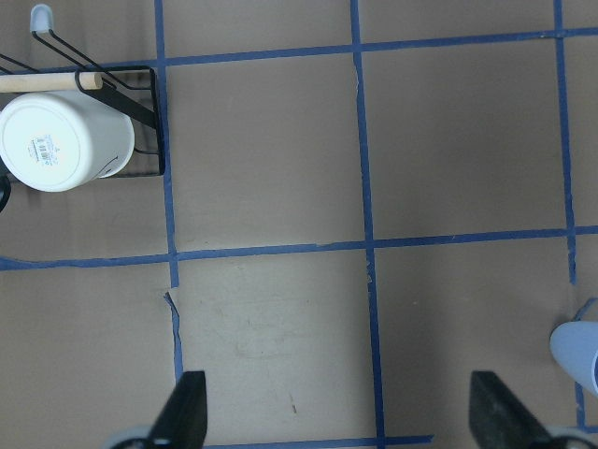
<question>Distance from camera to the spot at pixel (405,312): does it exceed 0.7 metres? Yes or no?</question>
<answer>no</answer>
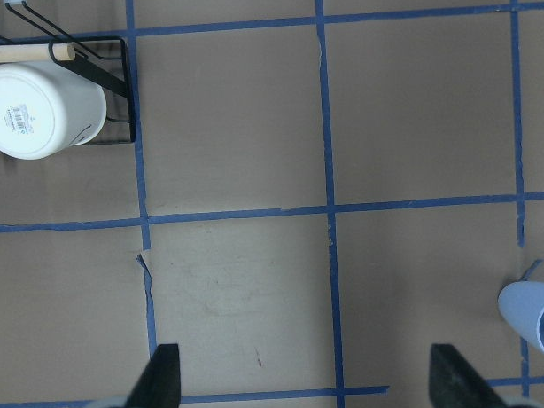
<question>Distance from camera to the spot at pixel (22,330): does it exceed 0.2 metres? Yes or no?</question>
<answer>yes</answer>
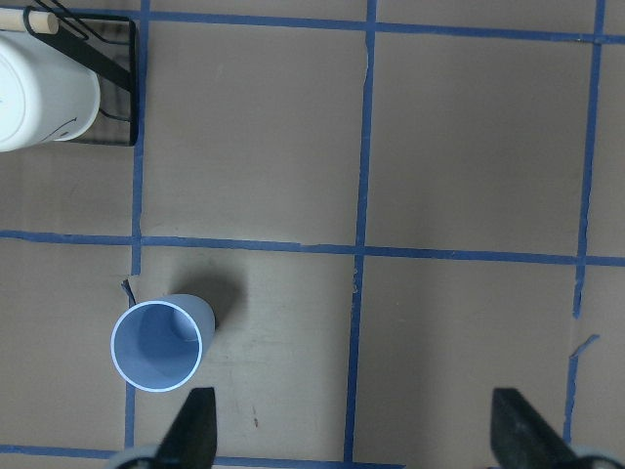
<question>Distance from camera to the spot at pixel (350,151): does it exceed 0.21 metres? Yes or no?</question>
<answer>yes</answer>
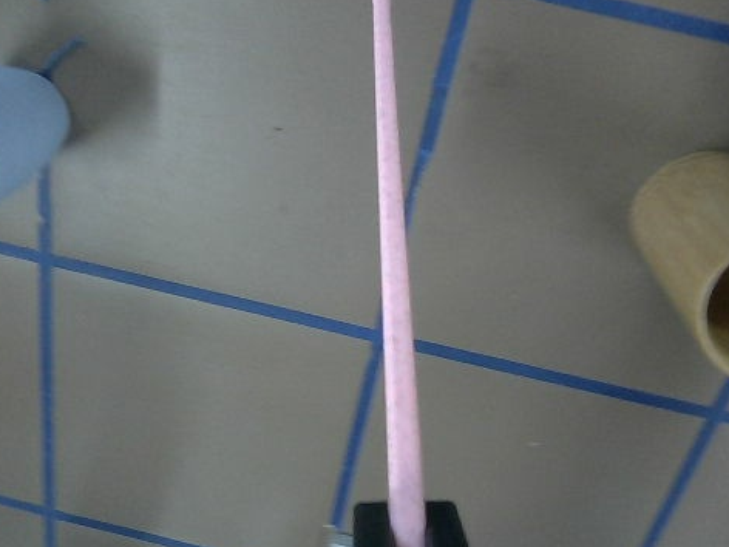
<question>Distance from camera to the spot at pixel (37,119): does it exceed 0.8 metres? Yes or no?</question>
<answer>no</answer>
